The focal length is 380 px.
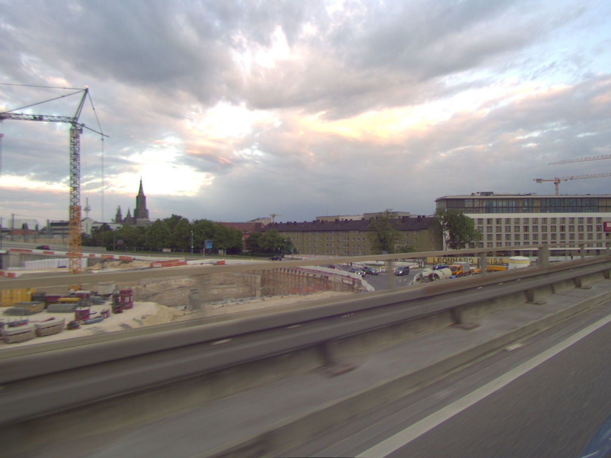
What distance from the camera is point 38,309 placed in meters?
45.0

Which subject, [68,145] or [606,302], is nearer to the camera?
[606,302]

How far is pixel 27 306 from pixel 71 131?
106 ft

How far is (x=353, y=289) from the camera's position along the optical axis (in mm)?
67185

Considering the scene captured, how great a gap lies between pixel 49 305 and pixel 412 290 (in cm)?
5039

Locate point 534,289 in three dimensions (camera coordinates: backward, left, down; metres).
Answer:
(-6.62, -4.10, 1.04)

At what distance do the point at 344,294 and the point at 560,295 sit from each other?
189 ft

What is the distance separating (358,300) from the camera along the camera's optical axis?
63.2 metres

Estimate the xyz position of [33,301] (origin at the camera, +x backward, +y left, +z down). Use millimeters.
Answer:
(-52366, 36275, 9373)

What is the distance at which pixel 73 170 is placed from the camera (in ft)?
214

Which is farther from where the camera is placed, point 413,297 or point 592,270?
point 413,297

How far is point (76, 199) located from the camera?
65668 millimetres

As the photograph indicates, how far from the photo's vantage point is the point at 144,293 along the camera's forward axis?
264 feet

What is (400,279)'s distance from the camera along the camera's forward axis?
250 feet

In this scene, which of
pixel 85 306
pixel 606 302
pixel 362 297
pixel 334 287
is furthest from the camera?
pixel 334 287

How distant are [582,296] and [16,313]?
174 ft

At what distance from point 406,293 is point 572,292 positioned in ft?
175

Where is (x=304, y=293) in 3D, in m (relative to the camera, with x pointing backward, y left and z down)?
(-71.35, -0.05, 11.63)

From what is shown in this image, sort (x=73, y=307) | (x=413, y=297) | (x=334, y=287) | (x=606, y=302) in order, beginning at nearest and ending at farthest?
(x=606, y=302), (x=73, y=307), (x=413, y=297), (x=334, y=287)

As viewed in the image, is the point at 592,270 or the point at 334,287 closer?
the point at 592,270

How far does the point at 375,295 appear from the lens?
53737 millimetres

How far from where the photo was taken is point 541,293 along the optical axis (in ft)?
22.8

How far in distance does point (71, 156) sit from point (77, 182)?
4.25 metres
